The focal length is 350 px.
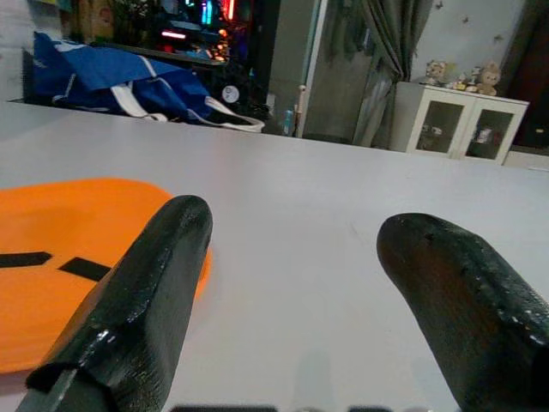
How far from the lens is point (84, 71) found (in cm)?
72.2

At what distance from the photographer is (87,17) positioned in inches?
39.89

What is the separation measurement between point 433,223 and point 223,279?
197 mm

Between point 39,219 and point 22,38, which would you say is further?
point 22,38

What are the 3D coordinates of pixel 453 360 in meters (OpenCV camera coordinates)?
(0.038, 0.034, 0.074)

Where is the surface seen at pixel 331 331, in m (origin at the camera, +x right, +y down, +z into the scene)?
(0.037, 0.084, 0.228)

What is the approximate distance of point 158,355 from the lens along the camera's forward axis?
6.4 cm

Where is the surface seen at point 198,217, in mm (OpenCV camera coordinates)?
(-20, 4, 92)

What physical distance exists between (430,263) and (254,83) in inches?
44.34

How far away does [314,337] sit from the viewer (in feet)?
0.725

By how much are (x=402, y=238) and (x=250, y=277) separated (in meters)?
0.187

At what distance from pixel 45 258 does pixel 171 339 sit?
0.221 m

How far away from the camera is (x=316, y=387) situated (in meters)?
0.188

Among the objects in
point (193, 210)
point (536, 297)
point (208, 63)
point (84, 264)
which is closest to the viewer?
point (536, 297)

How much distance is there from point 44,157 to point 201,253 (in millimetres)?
431

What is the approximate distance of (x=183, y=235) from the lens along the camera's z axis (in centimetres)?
7.8

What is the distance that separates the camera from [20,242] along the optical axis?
254mm

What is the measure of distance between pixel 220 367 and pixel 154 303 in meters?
0.147

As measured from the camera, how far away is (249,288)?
253mm

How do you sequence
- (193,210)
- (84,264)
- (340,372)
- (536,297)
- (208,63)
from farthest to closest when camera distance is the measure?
(208,63) > (84,264) > (340,372) > (193,210) > (536,297)

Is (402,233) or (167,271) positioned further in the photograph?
(402,233)

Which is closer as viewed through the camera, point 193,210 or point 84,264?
point 193,210

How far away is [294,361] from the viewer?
0.201m
